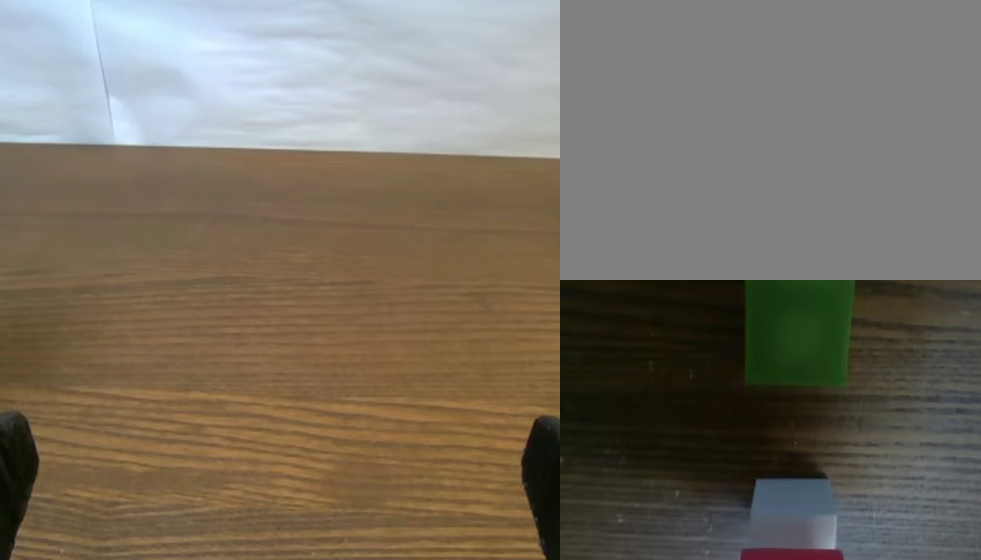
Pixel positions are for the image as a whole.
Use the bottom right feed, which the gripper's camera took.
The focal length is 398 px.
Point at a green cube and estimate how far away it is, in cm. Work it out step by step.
Position in the image: (799, 330)
Edge pixels: (746, 329), (851, 333)
Apparent size = √((851 − 746)² + (333 − 329)²) = 105 px
Physical size ≈ 2.6 cm
Depth = focal length × physical size / apparent size = 398 × 2.6 / 105 = 9.9 cm
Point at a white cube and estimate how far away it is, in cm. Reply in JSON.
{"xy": [795, 515], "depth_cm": 11.1}
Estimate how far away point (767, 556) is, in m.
0.10
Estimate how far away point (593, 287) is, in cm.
11.7
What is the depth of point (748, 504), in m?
0.14
